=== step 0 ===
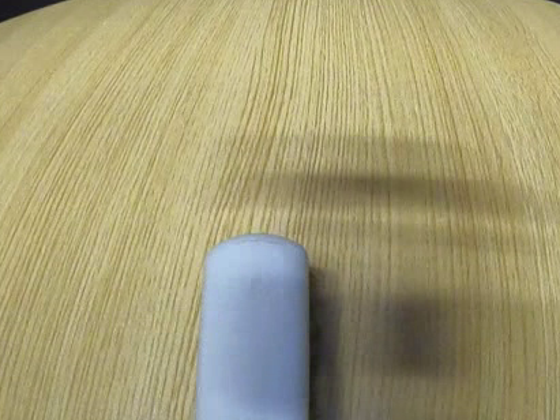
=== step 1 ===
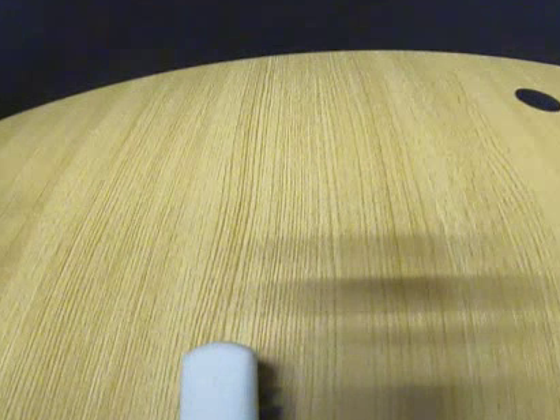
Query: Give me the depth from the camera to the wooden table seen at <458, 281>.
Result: 243 millimeters
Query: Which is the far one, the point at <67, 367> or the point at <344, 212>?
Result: The point at <344, 212>
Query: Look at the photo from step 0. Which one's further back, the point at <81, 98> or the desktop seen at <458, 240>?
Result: The point at <81, 98>
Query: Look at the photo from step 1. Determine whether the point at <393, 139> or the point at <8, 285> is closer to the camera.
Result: The point at <8, 285>
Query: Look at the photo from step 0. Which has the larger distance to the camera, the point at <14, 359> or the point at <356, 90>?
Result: The point at <356, 90>
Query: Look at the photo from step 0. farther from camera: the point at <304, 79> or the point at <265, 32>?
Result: The point at <265, 32>
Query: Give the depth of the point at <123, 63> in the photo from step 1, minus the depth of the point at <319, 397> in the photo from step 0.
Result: 386 millimeters
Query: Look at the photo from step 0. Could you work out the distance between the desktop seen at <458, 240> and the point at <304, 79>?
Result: 146 millimeters
